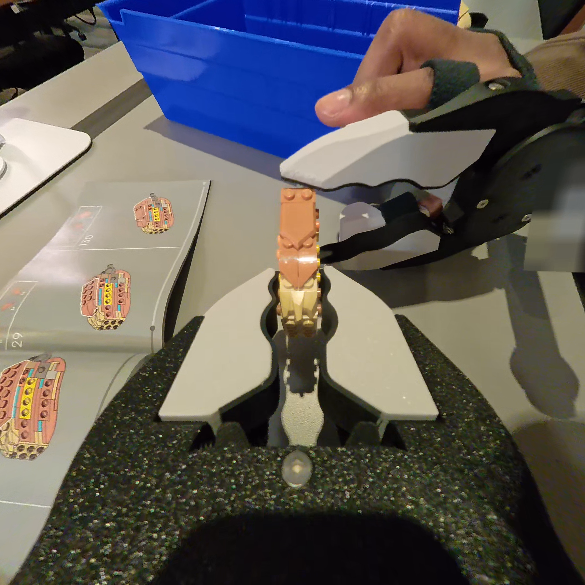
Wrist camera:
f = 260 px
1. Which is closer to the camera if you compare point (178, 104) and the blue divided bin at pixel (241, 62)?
blue divided bin at pixel (241, 62)
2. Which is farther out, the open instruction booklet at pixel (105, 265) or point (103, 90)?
point (103, 90)
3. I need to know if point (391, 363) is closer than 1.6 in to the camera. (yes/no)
No
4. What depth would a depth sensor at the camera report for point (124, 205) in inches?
10.1
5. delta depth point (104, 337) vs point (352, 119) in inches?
2.3
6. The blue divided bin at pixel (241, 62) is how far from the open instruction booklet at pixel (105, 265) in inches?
7.7
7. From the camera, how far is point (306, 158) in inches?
4.5
